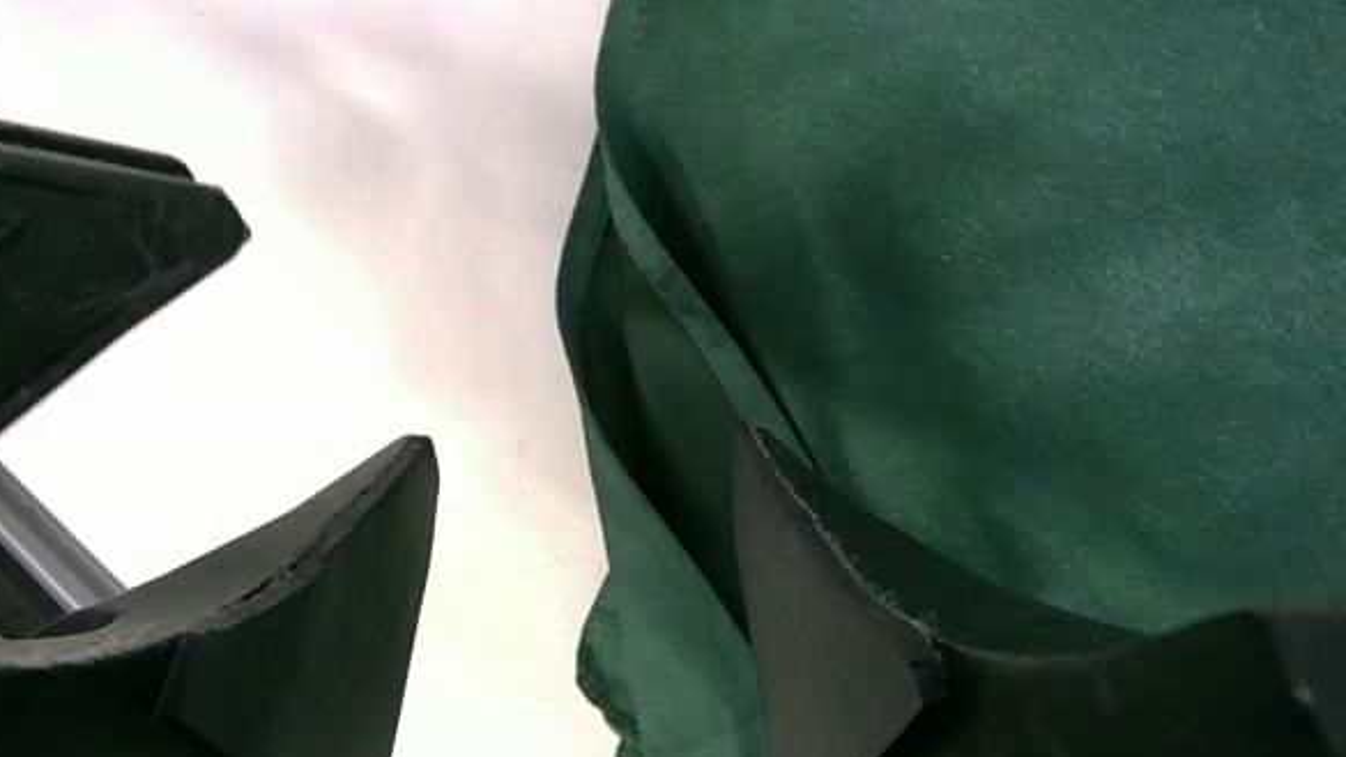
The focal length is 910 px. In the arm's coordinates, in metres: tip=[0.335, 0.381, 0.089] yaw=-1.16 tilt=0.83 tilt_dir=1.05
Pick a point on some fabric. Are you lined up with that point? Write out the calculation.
Fabric: at (960, 203)
Spot straight below the gripper: (724, 377)
Gap right in the picture ≈ 0.045 m
Gap up in the picture ≈ 0.038 m
Picture right, in the arm's axes = (cos(yaw), sin(yaw)) = (cos(-1.16), sin(-1.16)) = (0.399, -0.917)
Picture up, in the arm's axes = (-sin(yaw), cos(yaw)) = (0.917, 0.399)
Move = gap right × picture right + gap up × picture up = 0.045 × (0.399, -0.917) + 0.038 × (0.917, 0.399) = (0.053, -0.026) m
Target = tip + move = (0.335, 0.381) + (0.053, -0.026) = (0.388, 0.355) m
Distance to move = √(0.053² + (-0.026)²) = 0.059 m
Lined up (within 0.02 m)? 0.059 ≥ 0.02, so no
